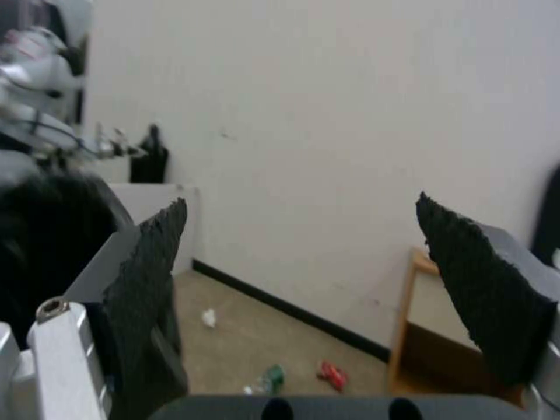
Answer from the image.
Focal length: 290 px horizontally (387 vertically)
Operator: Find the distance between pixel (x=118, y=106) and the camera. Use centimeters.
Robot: 203.7 centimeters from the camera.
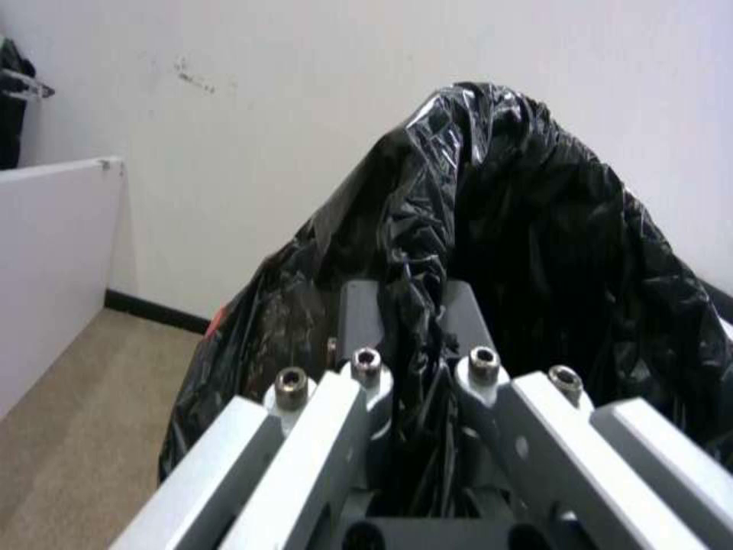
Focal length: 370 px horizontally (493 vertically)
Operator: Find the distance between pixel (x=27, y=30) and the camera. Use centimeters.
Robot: 111.6 centimeters from the camera.
